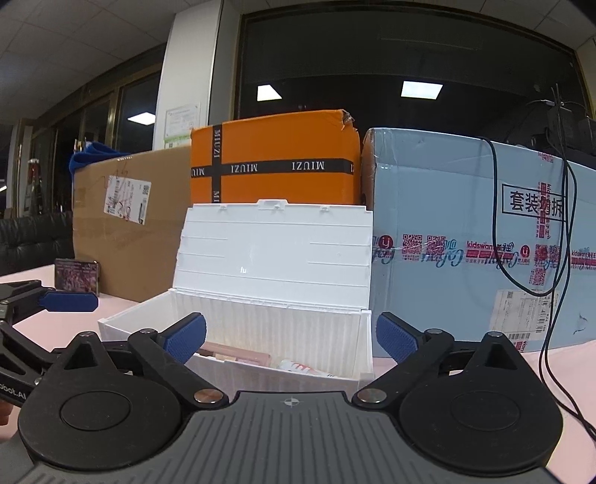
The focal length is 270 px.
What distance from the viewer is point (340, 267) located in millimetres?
256

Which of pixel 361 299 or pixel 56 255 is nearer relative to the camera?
pixel 361 299

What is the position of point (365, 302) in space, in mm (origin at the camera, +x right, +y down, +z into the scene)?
(69, 48, 241)

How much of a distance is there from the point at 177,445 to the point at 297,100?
3.616 meters

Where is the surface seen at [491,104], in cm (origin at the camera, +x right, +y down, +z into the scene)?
(273.2, -194.3, 262.6)

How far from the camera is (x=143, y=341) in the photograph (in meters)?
0.086

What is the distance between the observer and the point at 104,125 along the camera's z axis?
2620mm

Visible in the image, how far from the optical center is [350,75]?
2.864 metres

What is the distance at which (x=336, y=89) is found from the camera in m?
2.996

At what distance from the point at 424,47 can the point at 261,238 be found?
3020 millimetres

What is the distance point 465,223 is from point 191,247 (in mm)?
317

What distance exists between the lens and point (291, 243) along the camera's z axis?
274mm

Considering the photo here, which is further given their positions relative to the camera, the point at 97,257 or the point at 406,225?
the point at 97,257

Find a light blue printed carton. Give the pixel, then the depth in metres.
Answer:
(465,238), 0.281 metres

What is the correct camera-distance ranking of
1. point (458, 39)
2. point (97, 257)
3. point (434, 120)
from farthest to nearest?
point (434, 120) > point (458, 39) > point (97, 257)

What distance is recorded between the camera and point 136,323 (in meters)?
0.227

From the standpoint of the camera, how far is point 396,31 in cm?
185.5

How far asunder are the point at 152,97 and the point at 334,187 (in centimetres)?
308.9
